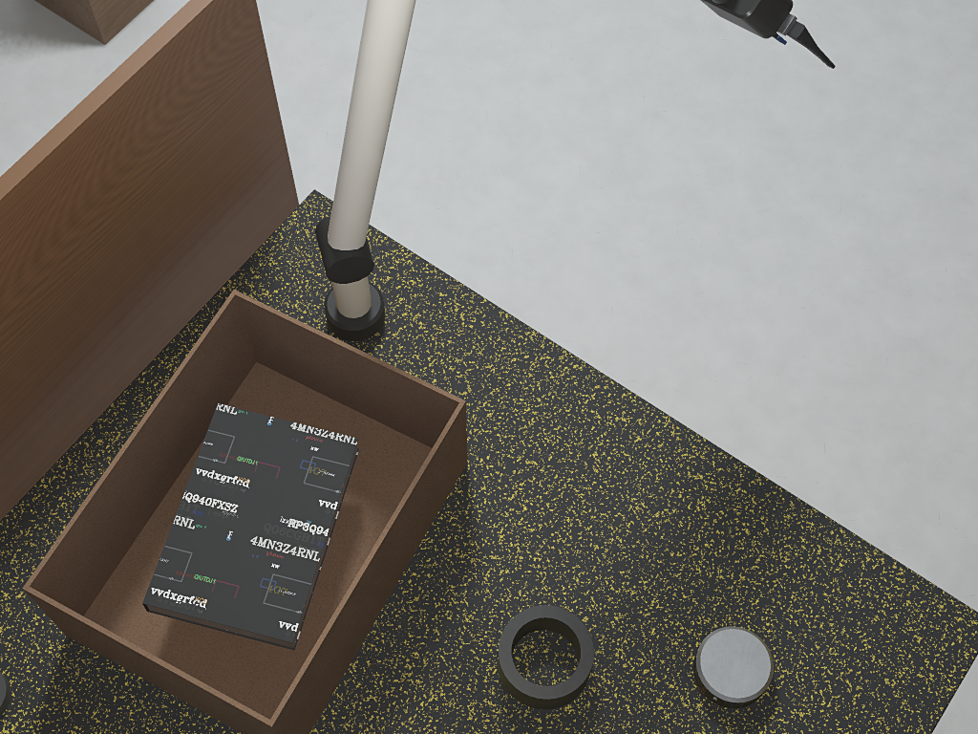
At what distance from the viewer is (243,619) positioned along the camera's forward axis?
1492 mm

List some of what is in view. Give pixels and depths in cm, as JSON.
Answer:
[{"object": "can", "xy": [733, 667], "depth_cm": 153.8}]

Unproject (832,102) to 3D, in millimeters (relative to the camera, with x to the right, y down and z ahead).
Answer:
(668, -514, 2730)

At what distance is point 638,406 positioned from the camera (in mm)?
1720

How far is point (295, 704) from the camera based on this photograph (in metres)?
1.423

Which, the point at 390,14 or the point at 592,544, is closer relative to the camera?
the point at 390,14

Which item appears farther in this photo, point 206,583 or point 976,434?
point 976,434

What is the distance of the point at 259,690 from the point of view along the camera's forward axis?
155.7 cm

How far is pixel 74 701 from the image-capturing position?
61.16 inches

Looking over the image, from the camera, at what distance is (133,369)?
71.79 inches

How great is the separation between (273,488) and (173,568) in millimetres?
138

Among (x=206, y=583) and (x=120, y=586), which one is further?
(x=120, y=586)

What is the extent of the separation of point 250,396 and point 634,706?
1.939ft

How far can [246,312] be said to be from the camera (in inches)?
63.80

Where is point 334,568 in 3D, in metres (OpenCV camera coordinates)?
(-0.178, 0.232, 1.622)

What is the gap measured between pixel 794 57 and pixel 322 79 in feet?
3.060

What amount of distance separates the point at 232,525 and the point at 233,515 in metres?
0.011

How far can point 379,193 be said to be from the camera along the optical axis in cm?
263.1
